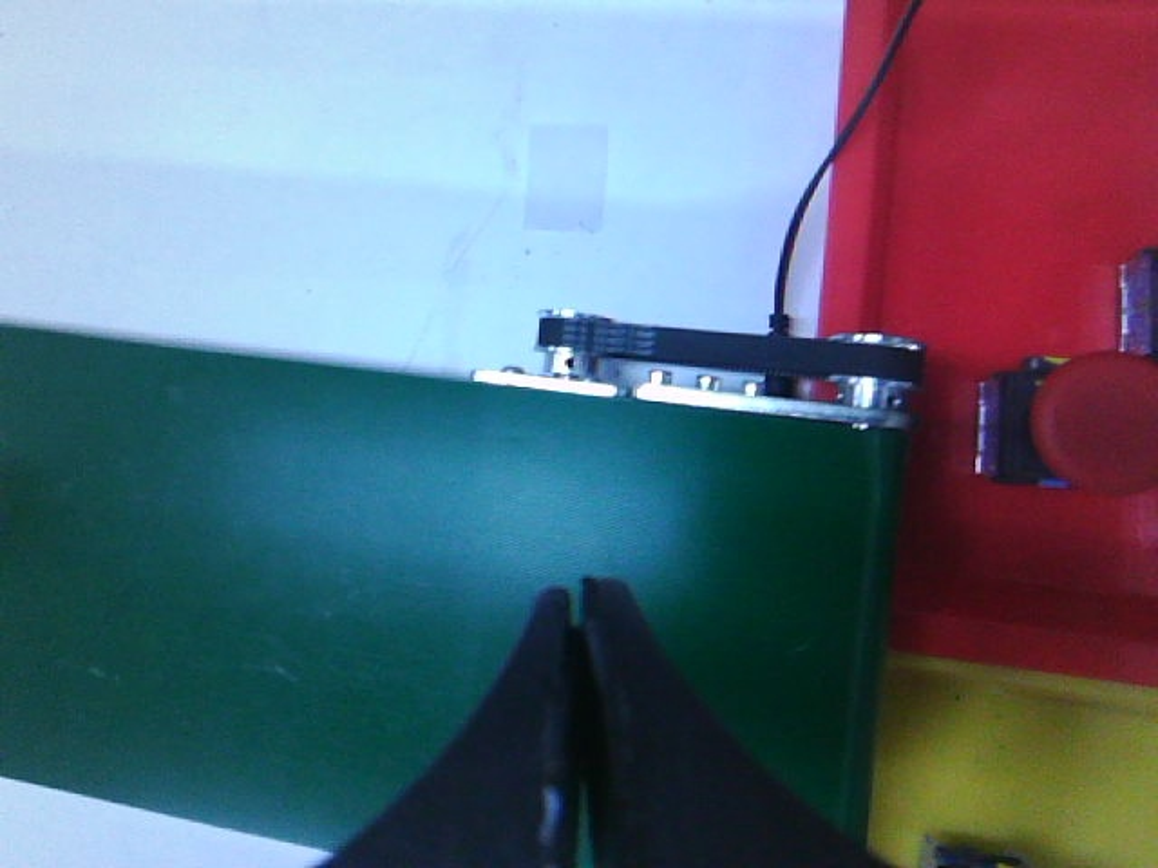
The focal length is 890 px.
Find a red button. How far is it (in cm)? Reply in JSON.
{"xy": [1095, 407], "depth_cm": 23.3}
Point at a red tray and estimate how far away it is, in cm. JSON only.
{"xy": [996, 185], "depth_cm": 31.2}
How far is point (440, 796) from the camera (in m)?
0.07
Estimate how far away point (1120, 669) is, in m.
0.27
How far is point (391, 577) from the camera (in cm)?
27.1
